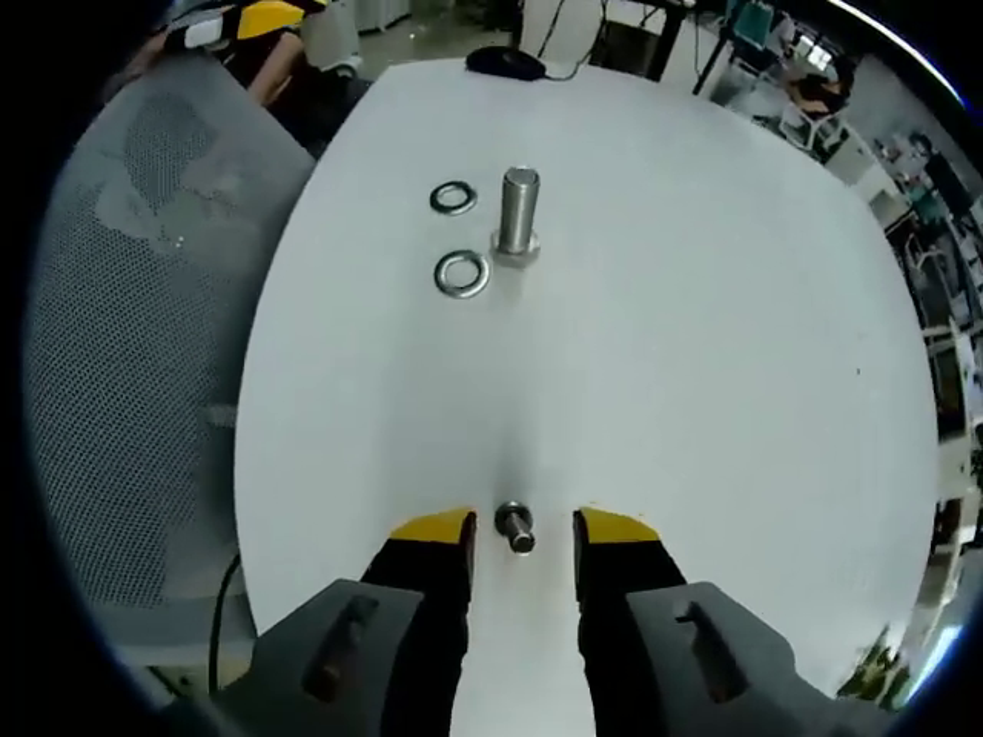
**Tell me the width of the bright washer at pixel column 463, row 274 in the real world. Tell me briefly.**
Roughly 38 mm.

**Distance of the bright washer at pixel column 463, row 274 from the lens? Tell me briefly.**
Around 206 mm.

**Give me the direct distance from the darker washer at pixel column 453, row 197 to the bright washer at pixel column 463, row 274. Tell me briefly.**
I get 75 mm.

